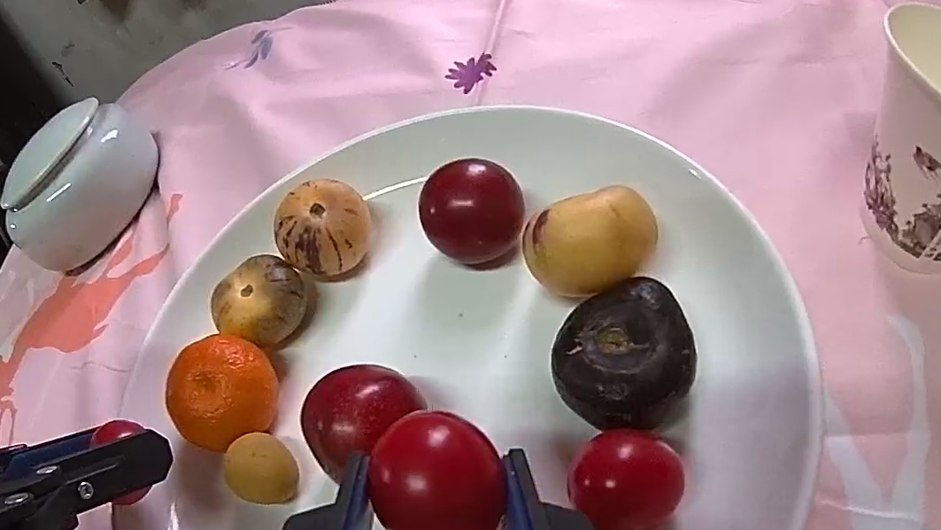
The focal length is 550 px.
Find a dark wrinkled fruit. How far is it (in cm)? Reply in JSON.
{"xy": [623, 354], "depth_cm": 15.4}
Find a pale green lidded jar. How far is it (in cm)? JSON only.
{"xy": [79, 186], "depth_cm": 30.8}
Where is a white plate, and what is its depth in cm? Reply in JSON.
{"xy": [472, 318], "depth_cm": 20.8}
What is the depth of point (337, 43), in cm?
36.2
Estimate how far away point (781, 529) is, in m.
0.11
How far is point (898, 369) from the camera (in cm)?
13.9
